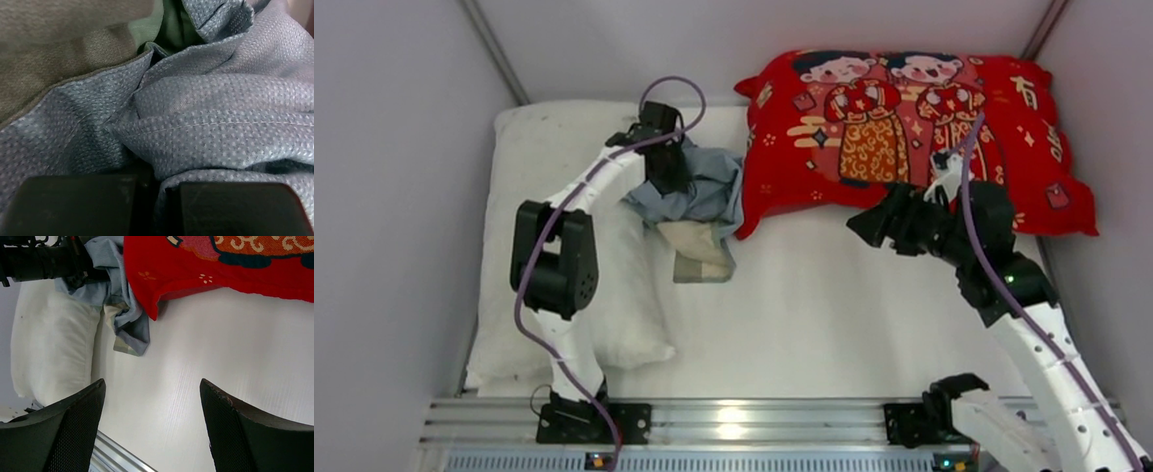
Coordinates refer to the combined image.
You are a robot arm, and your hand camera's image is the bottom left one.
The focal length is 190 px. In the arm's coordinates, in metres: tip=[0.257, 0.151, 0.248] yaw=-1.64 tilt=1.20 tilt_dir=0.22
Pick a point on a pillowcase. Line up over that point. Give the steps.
Pillowcase: pixel (128, 317)
Where the gripper would land: (233, 392)
Gap right in the image ≈ -0.178 m
Gap up in the image ≈ 0.156 m
Image right, in the arm's axes = (cos(yaw), sin(yaw)) = (cos(-1.64), sin(-1.64)) = (-0.069, -0.998)
Image up, in the arm's axes = (-sin(yaw), cos(yaw)) = (0.998, -0.069)
Move = gap right × image right + gap up × image up = -0.178 × (-0.069, -0.998) + 0.156 × (0.998, -0.069) = (0.168, 0.167) m
New position = tip + move = (0.257, 0.151) + (0.168, 0.167) = (0.425, 0.318) m
Length of the move = √(0.168² + 0.167²) = 0.237 m
Lined up to begin with (within 0.02 m)? 0.237 ≥ 0.02, so no
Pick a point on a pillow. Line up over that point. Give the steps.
Pillow: pixel (54, 344)
Where the gripper would land: (233, 392)
Gap right in the image ≈ -0.382 m
Gap up in the image ≈ 0.119 m
Image right, in the arm's axes = (cos(yaw), sin(yaw)) = (cos(-1.64), sin(-1.64)) = (-0.069, -0.998)
Image up, in the arm's axes = (-sin(yaw), cos(yaw)) = (0.998, -0.069)
Move = gap right × image right + gap up × image up = -0.382 × (-0.069, -0.998) + 0.119 × (0.998, -0.069) = (0.145, 0.373) m
New position = tip + move = (0.257, 0.151) + (0.145, 0.373) = (0.402, 0.524) m
Length of the move = √(0.145² + 0.373²) = 0.400 m
Lined up to begin with (within 0.02 m)? 0.400 ≥ 0.02, so no
